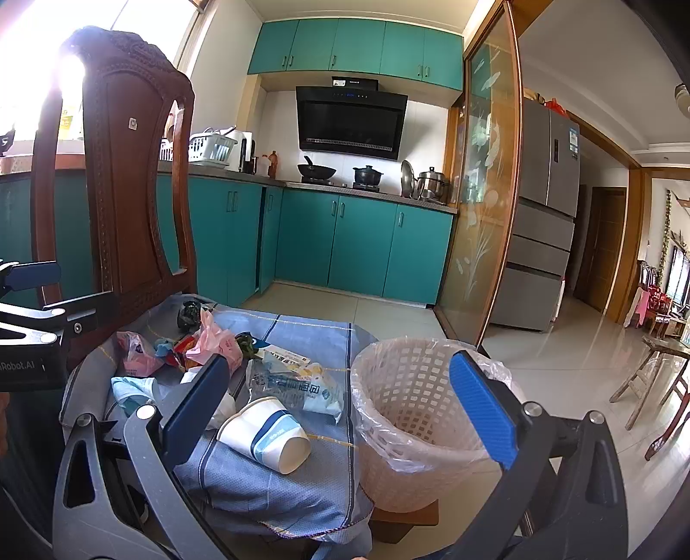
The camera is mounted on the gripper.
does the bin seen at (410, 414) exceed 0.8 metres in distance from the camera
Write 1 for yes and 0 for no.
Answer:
0
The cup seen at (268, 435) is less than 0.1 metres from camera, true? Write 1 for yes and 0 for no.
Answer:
0
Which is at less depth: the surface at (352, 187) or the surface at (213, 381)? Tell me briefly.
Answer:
The surface at (213, 381), I think.
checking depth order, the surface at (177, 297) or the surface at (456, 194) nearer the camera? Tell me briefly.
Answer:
The surface at (177, 297), by the look of it.
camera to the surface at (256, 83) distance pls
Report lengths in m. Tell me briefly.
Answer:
Roughly 1.77 metres from the viewpoint.
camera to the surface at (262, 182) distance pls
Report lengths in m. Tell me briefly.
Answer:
Maybe 1.47 metres.
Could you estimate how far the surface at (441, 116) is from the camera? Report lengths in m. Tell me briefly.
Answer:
That's 2.06 metres.
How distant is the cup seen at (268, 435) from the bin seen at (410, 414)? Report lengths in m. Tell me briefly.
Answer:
Around 0.34 metres.
